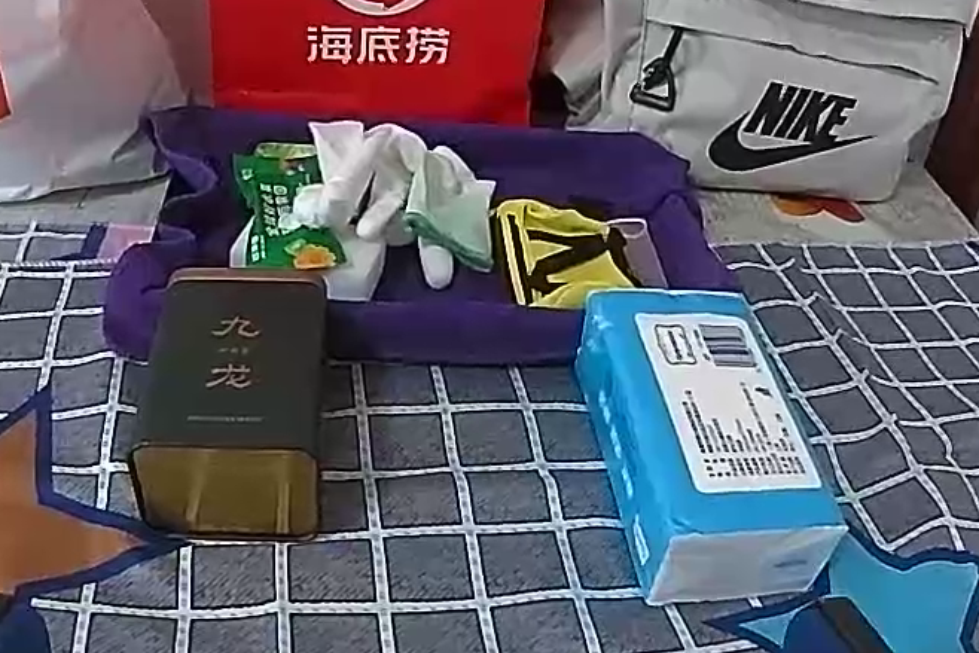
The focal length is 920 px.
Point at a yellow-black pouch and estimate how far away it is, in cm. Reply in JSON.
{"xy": [560, 253], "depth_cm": 53.5}
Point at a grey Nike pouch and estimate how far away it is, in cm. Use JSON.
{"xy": [761, 75], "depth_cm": 61.3}
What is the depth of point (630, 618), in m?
0.382
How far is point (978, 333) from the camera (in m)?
0.569
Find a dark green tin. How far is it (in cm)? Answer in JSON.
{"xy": [228, 402], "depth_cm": 37.6}
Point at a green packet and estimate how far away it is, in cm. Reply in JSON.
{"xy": [277, 223], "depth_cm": 51.5}
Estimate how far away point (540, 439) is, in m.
0.461
